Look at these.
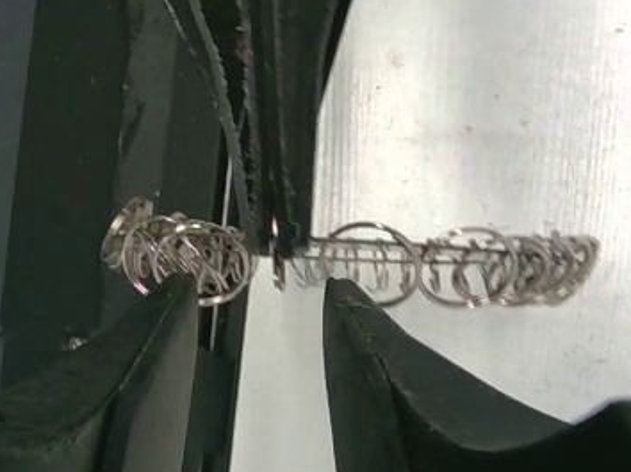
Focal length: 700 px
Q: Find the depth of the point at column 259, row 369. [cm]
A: The depth is 38.0 cm.
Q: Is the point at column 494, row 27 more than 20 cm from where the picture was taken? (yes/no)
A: Yes
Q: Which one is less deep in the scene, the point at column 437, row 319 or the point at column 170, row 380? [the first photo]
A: That's the point at column 170, row 380.
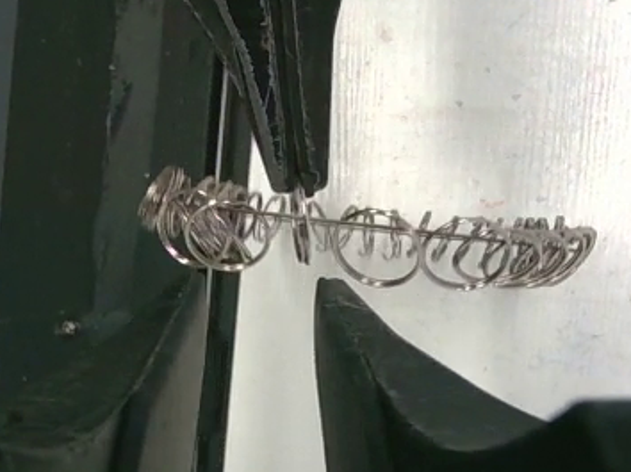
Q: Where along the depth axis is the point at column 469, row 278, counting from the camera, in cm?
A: It's 34.5 cm away.
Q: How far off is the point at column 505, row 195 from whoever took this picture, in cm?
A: Depth: 34.5 cm.
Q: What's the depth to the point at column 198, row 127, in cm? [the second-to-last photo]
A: Roughly 39.2 cm from the viewpoint.
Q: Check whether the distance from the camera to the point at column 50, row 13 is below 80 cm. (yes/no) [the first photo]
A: Yes
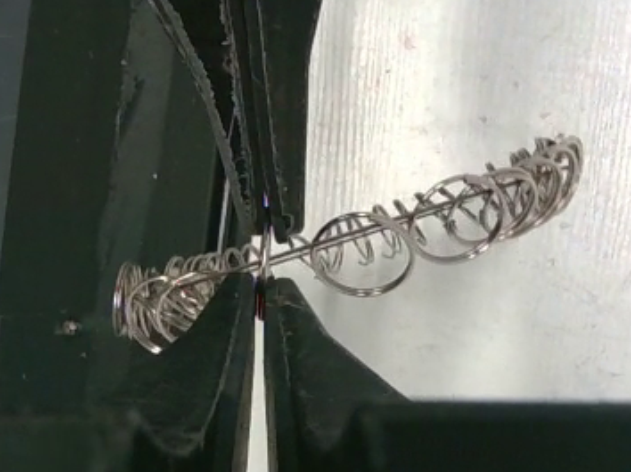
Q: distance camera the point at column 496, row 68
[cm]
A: The depth is 32.8 cm.
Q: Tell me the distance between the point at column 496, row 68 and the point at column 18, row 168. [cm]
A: Looks like 27.4 cm.
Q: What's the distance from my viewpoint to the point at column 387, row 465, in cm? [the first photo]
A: It's about 7.3 cm away.
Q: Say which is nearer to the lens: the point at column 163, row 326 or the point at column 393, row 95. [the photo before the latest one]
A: The nearer one is the point at column 163, row 326.
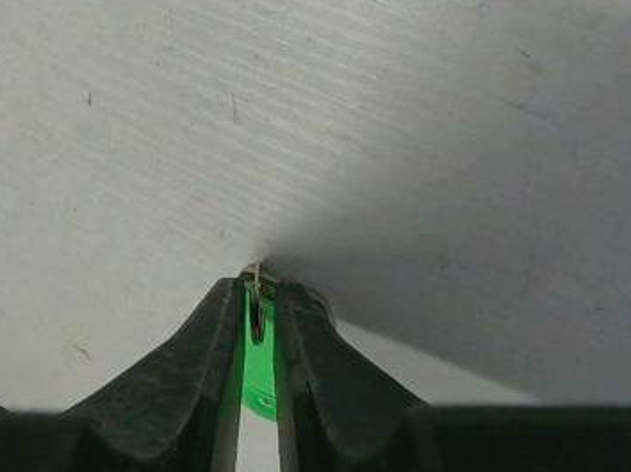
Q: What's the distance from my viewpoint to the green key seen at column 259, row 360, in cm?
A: The camera is 16.8 cm from the green key seen at column 259, row 360.
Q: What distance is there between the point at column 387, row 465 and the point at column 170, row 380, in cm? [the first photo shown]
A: It comes to 4.6 cm.
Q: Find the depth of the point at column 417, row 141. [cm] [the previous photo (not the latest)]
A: 33.9 cm.
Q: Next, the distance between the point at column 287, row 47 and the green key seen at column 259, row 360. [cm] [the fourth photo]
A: About 8.2 cm.
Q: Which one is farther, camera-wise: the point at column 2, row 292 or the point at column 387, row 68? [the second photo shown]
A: Probably the point at column 2, row 292.
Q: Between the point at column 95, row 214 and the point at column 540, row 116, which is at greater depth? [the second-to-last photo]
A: Looks like the point at column 95, row 214.
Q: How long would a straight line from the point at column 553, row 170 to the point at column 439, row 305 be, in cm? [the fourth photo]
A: Just about 4.0 cm.
